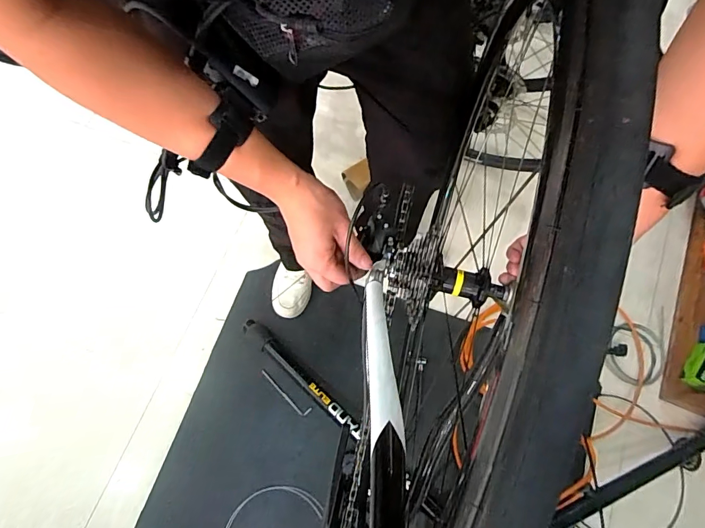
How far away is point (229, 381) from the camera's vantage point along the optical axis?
1125 millimetres

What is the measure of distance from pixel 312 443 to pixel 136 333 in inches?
21.53

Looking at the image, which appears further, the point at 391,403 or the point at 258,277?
the point at 258,277

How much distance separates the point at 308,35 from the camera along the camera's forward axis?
14.31 inches

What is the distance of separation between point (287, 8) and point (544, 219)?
29.5 centimetres

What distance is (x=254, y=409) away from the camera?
1116 mm

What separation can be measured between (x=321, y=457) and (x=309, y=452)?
0.034 m

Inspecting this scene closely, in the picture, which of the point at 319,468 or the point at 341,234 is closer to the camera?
the point at 341,234

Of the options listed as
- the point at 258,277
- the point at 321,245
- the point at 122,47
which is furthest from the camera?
the point at 258,277

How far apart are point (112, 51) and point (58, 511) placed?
4.162ft

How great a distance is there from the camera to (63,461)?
106.1 centimetres

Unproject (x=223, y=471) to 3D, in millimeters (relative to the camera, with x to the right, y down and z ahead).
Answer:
(-338, 544, 1096)

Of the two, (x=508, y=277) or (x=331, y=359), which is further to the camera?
(x=331, y=359)

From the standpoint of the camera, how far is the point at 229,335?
115.1 centimetres

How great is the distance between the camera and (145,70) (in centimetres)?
31.8

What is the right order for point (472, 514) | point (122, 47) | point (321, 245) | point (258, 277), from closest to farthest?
point (472, 514), point (122, 47), point (321, 245), point (258, 277)

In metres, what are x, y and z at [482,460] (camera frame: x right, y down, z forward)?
(0.052, 0.079, 0.169)

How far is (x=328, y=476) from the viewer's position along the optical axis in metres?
1.080

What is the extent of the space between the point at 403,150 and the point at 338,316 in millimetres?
604

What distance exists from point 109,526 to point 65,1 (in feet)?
4.157

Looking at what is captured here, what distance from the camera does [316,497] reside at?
1.065 metres

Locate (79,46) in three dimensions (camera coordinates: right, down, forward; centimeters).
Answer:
(-18.5, -14.8, 28.4)

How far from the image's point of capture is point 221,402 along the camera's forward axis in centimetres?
111.1
